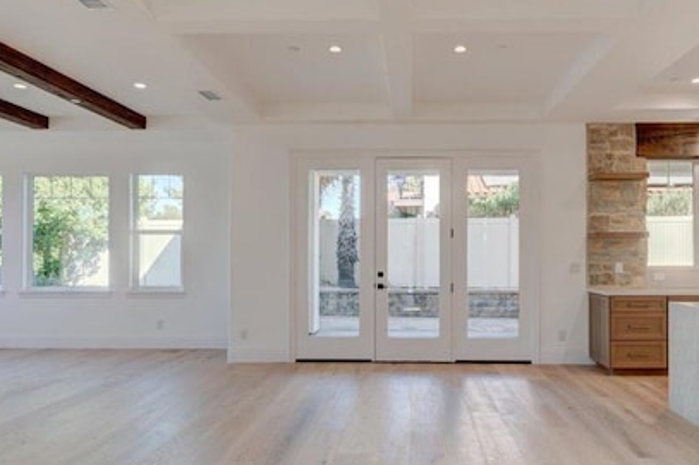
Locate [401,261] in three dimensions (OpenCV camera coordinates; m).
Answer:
(0.62, 0.34, 6.37)

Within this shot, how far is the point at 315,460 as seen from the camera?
134 inches

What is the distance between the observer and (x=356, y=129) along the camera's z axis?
6472 mm

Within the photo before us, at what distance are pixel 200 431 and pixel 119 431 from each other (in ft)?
1.89

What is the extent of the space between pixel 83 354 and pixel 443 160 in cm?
510

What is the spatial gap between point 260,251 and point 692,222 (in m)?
5.09

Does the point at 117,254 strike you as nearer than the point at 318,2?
No

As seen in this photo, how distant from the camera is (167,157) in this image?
25.3ft

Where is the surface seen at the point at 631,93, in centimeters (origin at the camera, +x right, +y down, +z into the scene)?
(267, -131, 496)

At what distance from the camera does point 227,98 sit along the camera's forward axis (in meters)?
5.65

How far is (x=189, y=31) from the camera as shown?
392cm

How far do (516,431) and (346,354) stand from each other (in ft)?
9.55

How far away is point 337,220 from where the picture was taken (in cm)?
657

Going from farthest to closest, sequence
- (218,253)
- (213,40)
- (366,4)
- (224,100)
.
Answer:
(218,253) → (224,100) → (213,40) → (366,4)

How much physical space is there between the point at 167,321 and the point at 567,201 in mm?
5372

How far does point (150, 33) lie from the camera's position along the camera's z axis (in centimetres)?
403

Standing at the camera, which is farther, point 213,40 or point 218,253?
point 218,253

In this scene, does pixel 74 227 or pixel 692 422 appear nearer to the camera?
pixel 692 422

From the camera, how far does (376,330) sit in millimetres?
6390

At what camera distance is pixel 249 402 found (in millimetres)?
4799

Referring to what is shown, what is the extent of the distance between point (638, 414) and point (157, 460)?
3.50m

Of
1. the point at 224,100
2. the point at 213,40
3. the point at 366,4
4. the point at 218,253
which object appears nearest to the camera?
the point at 366,4

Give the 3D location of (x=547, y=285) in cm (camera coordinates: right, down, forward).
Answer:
(228, 61, 612)
